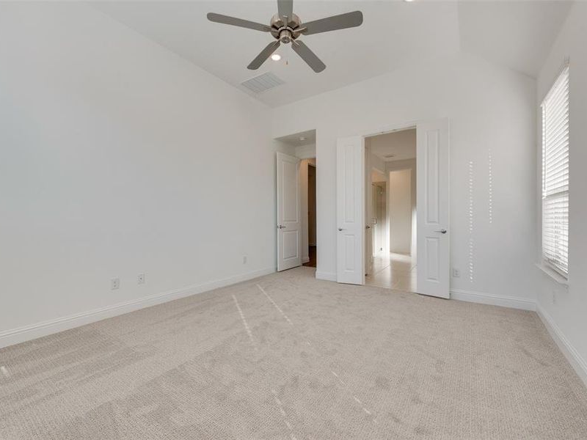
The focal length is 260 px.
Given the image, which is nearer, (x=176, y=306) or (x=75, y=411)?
(x=75, y=411)

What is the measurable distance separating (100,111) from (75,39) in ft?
2.24

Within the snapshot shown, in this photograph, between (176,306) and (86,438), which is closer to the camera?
(86,438)

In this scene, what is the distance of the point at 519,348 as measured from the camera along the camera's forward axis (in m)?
2.05

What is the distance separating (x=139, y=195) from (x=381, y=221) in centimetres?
664

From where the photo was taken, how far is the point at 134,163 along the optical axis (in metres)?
3.03

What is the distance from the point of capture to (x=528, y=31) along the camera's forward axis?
2.35 metres

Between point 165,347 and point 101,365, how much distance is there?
1.39 feet

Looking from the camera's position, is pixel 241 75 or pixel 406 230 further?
pixel 406 230

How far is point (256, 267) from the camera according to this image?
467cm

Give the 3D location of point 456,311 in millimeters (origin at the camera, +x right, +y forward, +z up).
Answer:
(1857, 2898, -1038)

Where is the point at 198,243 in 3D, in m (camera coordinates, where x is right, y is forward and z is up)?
(-1.37, 3.71, -0.33)

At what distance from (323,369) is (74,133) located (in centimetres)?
315

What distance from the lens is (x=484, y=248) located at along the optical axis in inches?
126

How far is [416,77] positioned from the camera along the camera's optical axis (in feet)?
11.9

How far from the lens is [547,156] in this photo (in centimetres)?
259

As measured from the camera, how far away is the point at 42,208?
238 cm

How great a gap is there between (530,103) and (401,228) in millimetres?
5255

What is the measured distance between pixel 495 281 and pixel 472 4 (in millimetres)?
2981

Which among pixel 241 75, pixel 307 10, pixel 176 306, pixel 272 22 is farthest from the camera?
pixel 241 75

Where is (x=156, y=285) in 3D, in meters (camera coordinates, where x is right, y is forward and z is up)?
(-1.71, 3.23, -0.82)

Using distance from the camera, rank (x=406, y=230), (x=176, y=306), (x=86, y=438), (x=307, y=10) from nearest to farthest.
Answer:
1. (x=86, y=438)
2. (x=307, y=10)
3. (x=176, y=306)
4. (x=406, y=230)

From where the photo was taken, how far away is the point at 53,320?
7.97 feet
